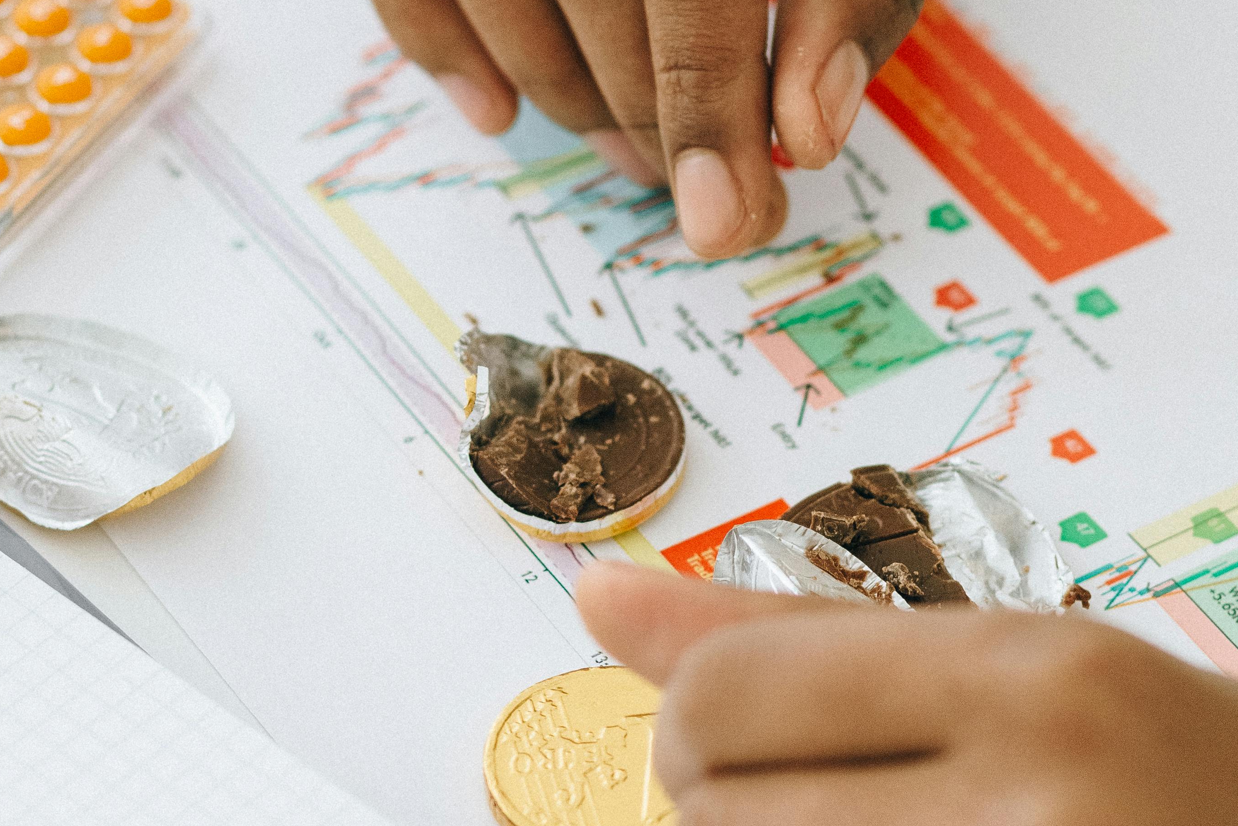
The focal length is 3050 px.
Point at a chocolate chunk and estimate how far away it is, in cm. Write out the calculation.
Position in the image: (571, 431)
Endpoints: (463, 354), (676, 471)
Size in pixels = sqrt((676 - 463)**2 + (471 - 354)**2) = 243 px
Actual size ~ 3.6 cm
Distance = focal length * actual size / size in pixels = 3050 * 3.6 / 243 = 45.2 cm
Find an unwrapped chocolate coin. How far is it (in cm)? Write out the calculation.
Position in the image: (906, 545)
Endpoints: (724, 539), (1057, 547)
Size in pixels = sqrt((1057 - 724)**2 + (547 - 539)**2) = 333 px
Actual size ~ 4.7 cm
Distance = focal length * actual size / size in pixels = 3050 * 4.7 / 333 = 43.0 cm
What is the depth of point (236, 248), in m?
0.483
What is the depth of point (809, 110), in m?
0.467
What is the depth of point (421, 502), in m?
0.450
